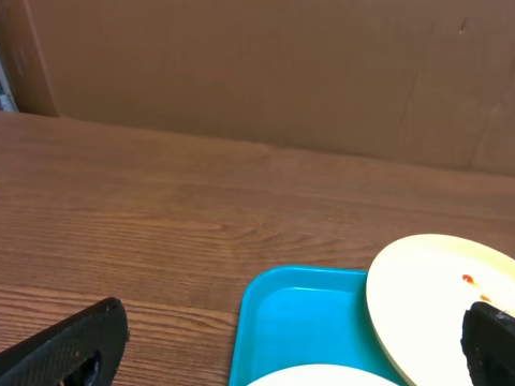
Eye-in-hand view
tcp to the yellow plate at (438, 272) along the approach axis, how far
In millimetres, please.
201

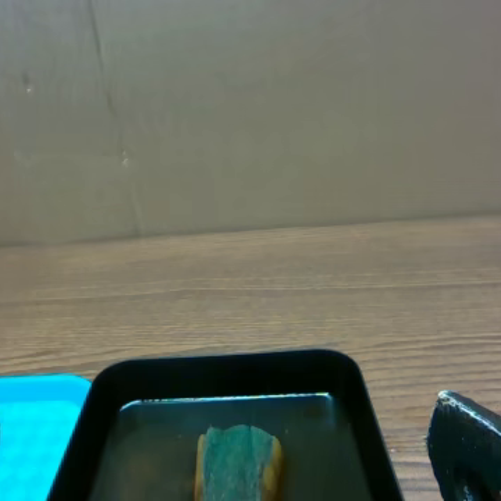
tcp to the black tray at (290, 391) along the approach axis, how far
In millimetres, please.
193

